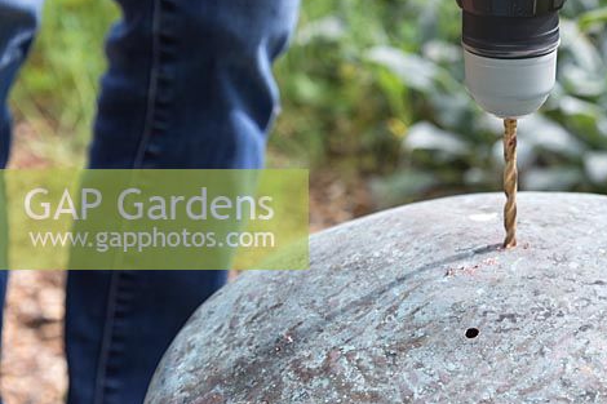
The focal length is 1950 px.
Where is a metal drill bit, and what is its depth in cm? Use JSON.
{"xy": [509, 182], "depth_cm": 86.4}
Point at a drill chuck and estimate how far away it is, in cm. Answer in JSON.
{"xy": [510, 23], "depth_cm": 85.0}
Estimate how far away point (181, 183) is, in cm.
109.0
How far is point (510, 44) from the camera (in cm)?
85.0
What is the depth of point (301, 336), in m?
0.836
